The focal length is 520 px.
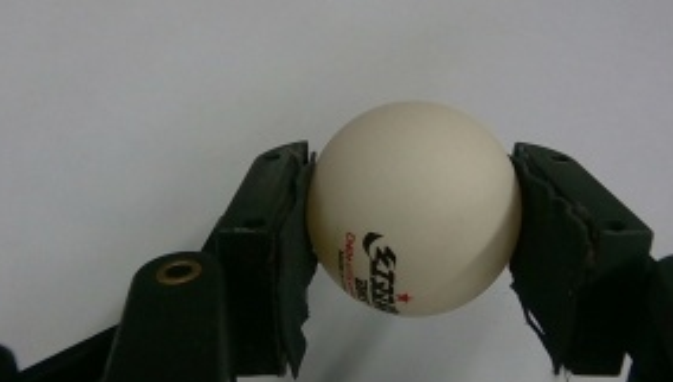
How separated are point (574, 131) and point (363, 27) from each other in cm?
9.2

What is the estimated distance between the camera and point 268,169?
0.307 ft

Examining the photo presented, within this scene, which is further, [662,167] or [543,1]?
[543,1]

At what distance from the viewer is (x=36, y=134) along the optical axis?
0.17 meters

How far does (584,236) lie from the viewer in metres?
0.07

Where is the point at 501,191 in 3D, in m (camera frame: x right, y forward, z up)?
(0.023, 0.071, 0.000)

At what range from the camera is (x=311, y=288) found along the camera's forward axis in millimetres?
149

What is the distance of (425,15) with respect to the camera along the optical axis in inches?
8.37

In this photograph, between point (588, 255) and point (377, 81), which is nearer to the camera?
point (588, 255)

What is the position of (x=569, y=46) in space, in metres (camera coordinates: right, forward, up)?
(0.099, 0.211, 0.061)

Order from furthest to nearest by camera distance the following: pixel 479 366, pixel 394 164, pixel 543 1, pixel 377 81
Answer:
pixel 543 1 → pixel 377 81 → pixel 479 366 → pixel 394 164

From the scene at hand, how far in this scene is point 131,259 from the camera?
150 mm

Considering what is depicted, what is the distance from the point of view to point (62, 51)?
187mm

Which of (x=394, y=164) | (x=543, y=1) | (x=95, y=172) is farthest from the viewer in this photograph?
(x=543, y=1)

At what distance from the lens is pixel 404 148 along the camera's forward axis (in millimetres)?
67

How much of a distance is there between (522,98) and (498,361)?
101 mm

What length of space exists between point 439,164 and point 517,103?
140 mm

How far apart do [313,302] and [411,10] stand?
0.13m

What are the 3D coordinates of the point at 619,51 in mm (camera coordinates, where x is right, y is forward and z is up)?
(122, 212, 60)

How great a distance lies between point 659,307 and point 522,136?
5.05 inches

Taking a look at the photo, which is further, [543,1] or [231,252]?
[543,1]

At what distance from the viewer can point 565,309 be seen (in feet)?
0.24
